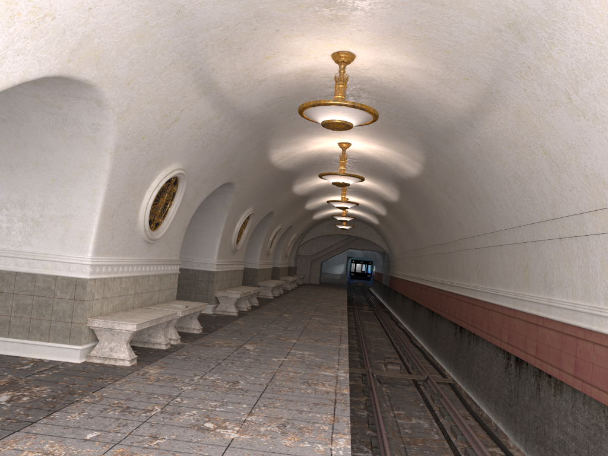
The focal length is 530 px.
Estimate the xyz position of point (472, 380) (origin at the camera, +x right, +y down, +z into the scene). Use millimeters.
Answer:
(3370, 3050, 10504)

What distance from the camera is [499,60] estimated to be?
5216 mm

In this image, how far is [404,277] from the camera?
23.3 m

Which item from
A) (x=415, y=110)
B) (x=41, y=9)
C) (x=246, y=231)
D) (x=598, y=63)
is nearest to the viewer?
(x=41, y=9)

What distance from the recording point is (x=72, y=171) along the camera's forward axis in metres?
6.07

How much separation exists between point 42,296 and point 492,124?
5816 millimetres

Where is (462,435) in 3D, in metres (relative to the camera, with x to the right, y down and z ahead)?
(2.35, 3.07, 7.78)

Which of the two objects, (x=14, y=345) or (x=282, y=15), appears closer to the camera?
(x=282, y=15)

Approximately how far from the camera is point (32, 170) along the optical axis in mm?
6119

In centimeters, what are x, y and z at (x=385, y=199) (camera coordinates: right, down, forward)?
(272, -96, 1764)

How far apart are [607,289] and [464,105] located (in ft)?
9.22

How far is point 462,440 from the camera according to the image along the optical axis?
776 centimetres

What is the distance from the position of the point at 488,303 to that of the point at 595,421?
4.11 meters

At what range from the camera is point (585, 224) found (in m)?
5.55

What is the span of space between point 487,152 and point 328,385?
12.7 ft

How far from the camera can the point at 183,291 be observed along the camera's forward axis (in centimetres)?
1216

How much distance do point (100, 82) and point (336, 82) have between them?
2.86m

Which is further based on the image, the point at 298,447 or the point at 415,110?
the point at 415,110

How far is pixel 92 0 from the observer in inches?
159

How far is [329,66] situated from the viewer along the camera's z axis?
696 centimetres

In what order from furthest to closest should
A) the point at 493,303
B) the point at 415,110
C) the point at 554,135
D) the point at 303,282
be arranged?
the point at 303,282 > the point at 493,303 > the point at 415,110 > the point at 554,135

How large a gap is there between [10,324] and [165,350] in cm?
196

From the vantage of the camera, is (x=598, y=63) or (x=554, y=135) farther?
(x=554, y=135)
